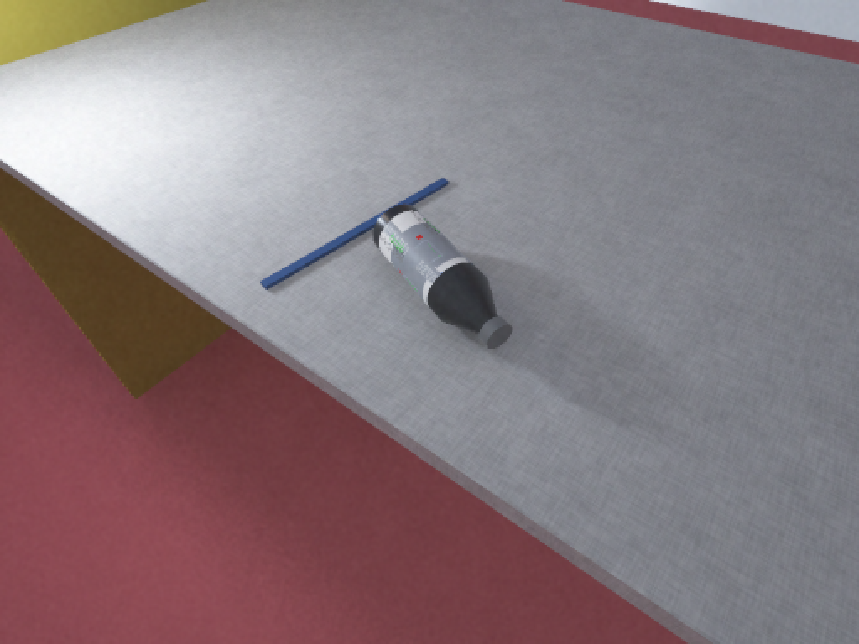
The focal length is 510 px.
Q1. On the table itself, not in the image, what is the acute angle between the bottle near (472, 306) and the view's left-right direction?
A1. 58°

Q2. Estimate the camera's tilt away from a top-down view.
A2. 42°

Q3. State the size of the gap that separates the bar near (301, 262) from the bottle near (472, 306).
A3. 47 mm

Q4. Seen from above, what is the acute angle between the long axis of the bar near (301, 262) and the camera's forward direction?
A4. 45°

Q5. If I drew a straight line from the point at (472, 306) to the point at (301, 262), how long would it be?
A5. 222 mm

